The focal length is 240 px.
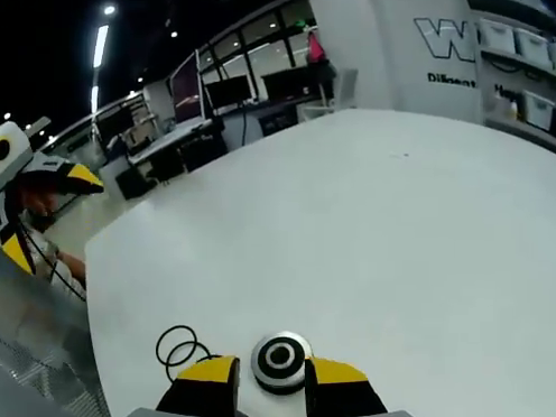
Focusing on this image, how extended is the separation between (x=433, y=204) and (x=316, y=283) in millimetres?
194

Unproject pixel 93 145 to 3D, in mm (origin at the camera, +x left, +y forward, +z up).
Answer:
(3729, 3674, 1456)

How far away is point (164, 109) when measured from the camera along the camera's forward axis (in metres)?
4.335

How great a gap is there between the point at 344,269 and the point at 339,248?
0.031 meters

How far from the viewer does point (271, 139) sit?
27.71 inches

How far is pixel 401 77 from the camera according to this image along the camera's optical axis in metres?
1.575

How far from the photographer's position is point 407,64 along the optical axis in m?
1.505

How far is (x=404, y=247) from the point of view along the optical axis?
21.5 centimetres

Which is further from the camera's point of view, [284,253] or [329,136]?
[329,136]

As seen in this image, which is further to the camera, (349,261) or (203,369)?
(349,261)

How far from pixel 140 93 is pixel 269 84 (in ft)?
10.130

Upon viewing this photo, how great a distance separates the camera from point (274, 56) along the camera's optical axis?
300.1 centimetres

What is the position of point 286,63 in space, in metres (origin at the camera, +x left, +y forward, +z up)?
(-0.130, 2.954, 2.101)

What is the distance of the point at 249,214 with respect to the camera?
340 mm

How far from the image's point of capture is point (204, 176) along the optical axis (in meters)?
0.556

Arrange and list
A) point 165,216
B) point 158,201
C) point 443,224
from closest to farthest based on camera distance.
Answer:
point 443,224
point 165,216
point 158,201

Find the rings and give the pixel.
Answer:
(181, 350)

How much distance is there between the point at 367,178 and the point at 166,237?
1.081 ft
